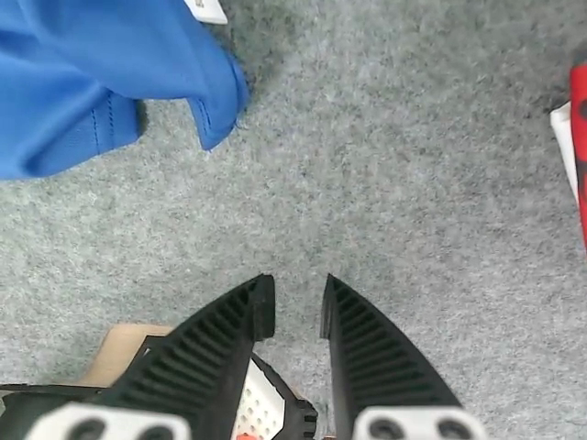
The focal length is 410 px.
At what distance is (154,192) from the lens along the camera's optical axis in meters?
0.211

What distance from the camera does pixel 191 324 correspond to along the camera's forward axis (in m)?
0.104

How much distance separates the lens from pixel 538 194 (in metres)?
0.203

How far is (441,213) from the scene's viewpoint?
8.22 inches

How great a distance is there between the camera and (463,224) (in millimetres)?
212

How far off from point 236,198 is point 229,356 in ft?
0.401

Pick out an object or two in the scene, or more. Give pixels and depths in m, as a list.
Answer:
- blue shirt (102, 74): 0.136 m

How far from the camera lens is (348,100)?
0.606ft

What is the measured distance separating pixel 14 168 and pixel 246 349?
0.160 meters

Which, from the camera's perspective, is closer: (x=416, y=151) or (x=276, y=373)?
(x=416, y=151)

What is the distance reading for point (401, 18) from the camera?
0.168 metres

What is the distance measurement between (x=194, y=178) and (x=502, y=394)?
0.765ft

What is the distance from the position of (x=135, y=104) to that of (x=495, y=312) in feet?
0.722

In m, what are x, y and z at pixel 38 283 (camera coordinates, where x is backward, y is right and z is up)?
(-0.242, -0.154, -0.037)

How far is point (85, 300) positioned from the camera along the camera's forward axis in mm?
246

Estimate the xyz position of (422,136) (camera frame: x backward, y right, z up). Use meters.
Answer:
(-0.190, 0.055, 0.039)

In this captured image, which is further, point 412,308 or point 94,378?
point 94,378

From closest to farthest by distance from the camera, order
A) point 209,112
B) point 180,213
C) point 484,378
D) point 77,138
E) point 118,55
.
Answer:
point 118,55, point 209,112, point 77,138, point 180,213, point 484,378
